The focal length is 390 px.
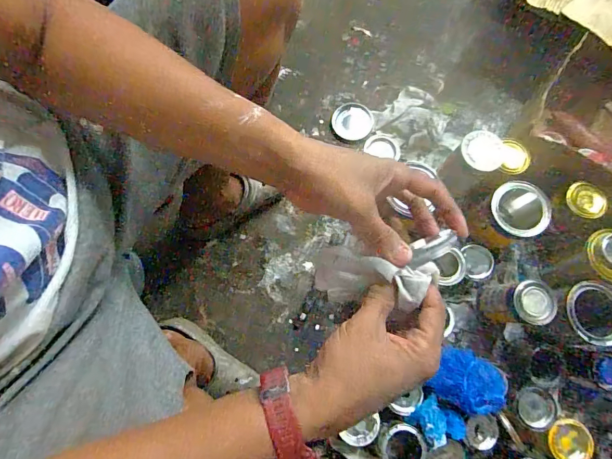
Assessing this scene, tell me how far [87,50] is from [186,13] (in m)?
0.147

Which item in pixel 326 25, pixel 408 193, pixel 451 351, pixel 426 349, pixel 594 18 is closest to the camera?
pixel 426 349

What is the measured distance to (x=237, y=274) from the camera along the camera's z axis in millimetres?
797

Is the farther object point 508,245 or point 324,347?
point 508,245

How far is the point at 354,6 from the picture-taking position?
97.7 centimetres

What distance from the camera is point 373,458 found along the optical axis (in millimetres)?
673

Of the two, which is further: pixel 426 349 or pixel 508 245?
pixel 508 245

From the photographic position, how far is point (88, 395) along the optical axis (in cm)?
36.9

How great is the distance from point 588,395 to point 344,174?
677 millimetres

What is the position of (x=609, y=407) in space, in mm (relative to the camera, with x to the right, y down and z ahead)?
(529, 310, 679)

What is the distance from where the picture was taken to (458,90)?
91.3cm

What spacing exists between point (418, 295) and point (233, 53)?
1.073ft

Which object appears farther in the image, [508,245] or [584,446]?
[508,245]

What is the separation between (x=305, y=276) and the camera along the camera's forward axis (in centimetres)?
79.7

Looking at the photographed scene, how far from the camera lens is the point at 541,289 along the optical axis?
64.7 cm

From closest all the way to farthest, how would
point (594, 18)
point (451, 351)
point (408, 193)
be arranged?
point (408, 193), point (451, 351), point (594, 18)

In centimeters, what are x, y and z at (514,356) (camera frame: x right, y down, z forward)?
(38.6, 23.4, 72.0)

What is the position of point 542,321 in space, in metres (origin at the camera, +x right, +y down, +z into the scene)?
(0.390, 0.152, 0.645)

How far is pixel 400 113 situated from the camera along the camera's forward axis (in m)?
0.870

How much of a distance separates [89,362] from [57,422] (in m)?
0.056

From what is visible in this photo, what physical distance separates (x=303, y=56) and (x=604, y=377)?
887 mm

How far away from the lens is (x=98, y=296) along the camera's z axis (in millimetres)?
417

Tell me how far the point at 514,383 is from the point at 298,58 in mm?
816
